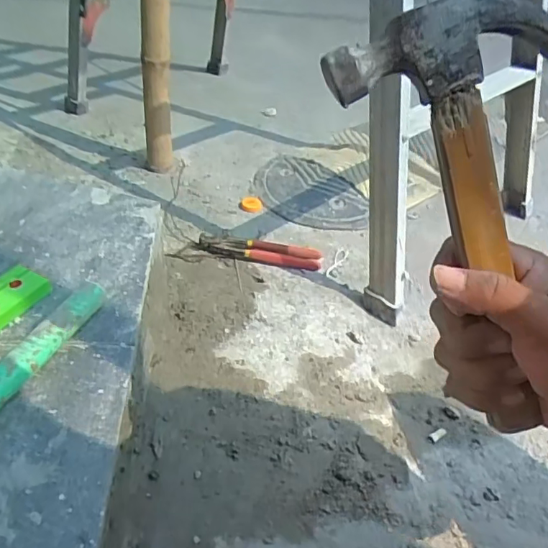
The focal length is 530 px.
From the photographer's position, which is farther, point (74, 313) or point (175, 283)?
point (175, 283)

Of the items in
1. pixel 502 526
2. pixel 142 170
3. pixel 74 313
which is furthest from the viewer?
pixel 142 170

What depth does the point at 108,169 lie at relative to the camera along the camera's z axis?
1229 mm

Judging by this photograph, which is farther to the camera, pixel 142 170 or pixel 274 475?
pixel 142 170

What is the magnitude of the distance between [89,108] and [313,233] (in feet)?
2.805

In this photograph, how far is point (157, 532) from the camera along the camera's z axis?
500 millimetres

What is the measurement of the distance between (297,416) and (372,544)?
0.518 ft

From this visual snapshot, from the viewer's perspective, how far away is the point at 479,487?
2.043 ft

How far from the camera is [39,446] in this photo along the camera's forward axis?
0.446 metres

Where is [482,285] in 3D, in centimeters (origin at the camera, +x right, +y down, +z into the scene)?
(9.9, 0.5, 25.0)

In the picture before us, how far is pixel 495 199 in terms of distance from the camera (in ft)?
0.830

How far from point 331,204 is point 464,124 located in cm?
86.8

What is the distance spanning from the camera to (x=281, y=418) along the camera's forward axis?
2.012 feet

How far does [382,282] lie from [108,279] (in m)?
0.436

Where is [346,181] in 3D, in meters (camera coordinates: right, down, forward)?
(0.159, -0.201, 1.149)

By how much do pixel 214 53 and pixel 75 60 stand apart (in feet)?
1.950

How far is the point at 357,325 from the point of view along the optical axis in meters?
0.840

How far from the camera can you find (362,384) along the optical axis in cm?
71.0

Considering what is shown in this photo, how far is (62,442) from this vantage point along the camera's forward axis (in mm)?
450

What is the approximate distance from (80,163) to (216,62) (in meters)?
0.859

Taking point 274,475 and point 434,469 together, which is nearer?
point 274,475

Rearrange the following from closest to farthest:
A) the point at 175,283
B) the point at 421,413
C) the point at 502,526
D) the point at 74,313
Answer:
the point at 74,313, the point at 502,526, the point at 421,413, the point at 175,283

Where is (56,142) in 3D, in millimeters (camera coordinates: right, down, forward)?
(-558, -337, 1355)
